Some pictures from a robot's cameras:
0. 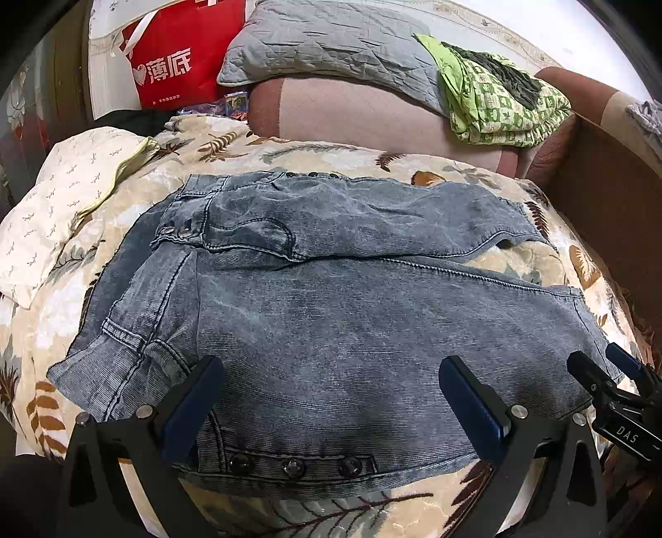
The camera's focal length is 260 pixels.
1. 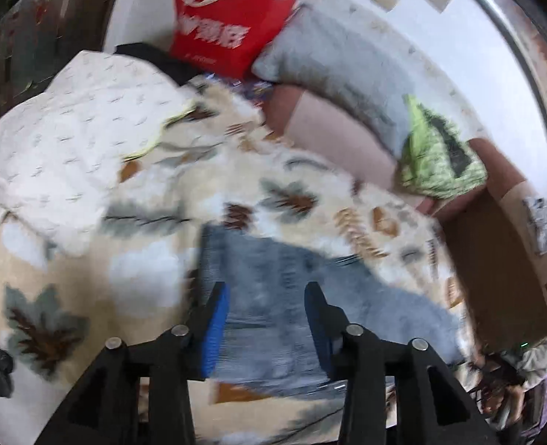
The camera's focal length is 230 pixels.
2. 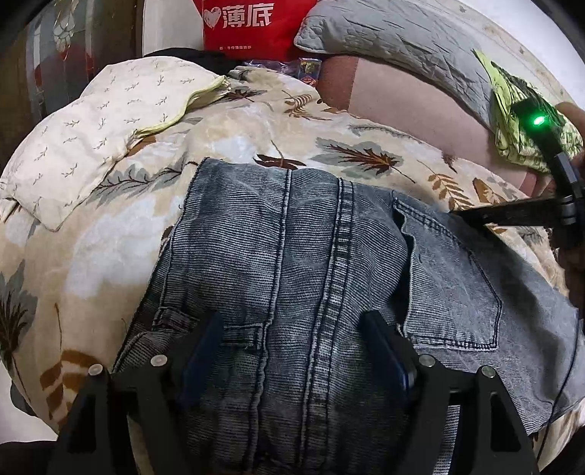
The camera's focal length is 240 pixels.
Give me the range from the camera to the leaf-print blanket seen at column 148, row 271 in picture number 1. The camera is 22.0cm from the leaf-print blanket seen at column 148, row 271 in picture number 1.
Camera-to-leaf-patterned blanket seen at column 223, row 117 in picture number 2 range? The leaf-patterned blanket seen at column 223, row 117 in picture number 2 sits about 22.0cm away.
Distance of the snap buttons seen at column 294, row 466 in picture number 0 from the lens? Roughly 11.6cm.
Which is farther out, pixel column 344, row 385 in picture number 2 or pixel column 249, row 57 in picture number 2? It would be pixel column 249, row 57 in picture number 2.
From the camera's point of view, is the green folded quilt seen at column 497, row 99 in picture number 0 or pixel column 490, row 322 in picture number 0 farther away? Farther: the green folded quilt seen at column 497, row 99 in picture number 0
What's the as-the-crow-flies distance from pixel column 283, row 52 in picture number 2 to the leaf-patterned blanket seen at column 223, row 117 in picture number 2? About 44.7cm apart.
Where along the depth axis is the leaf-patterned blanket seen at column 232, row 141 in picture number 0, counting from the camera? Roughly 48.1cm.
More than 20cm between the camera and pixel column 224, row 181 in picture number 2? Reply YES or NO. NO.
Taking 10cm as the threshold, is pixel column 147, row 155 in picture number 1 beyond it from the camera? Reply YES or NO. YES.
